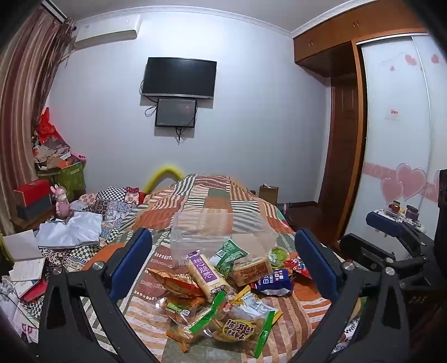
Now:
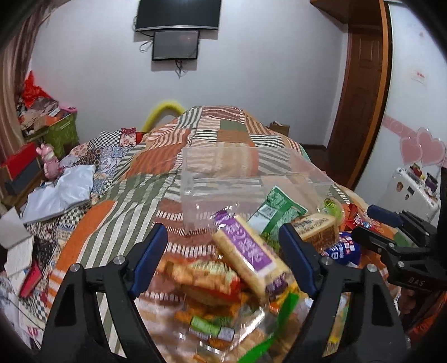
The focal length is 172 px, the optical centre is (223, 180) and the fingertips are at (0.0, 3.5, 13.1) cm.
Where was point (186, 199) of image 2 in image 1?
[174, 246]
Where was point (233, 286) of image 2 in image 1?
[192, 286]
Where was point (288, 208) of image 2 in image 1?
[234, 252]
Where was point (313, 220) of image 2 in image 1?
[253, 259]
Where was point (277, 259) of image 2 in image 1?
[221, 278]
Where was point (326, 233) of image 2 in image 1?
[259, 266]
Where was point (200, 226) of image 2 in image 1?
[182, 263]
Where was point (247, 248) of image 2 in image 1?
[204, 271]
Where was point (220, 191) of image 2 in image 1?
[200, 242]
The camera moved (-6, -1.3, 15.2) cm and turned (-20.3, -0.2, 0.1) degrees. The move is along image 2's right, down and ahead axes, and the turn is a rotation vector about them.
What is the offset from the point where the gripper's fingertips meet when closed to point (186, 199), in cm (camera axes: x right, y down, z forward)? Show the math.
In image 1: (174, 246)
Lens distortion: too large to triangulate
Estimated depth ~ 22.0 cm
Right of the camera ~ -4.9 cm
Down from the camera ~ 2.5 cm
From the fingertips = (right, down, depth) - fingertips = (-4.9, 2.5, 22.0) - (0.0, 3.5, 13.1) = (-4.9, -1.0, 8.9) cm
Between the fingers? no
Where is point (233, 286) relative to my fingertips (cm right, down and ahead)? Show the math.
In image 1: (192, 286)
Lens distortion: too large to triangulate
Estimated depth ~ 12.7 cm
Right of the camera ~ 0.8 cm
Down from the camera ~ 9.1 cm
From the fingertips = (right, down, depth) - fingertips = (0.8, 9.1, 12.7) - (0.0, 3.5, 13.1) = (0.8, 5.6, -0.4) cm
Between the fingers? no
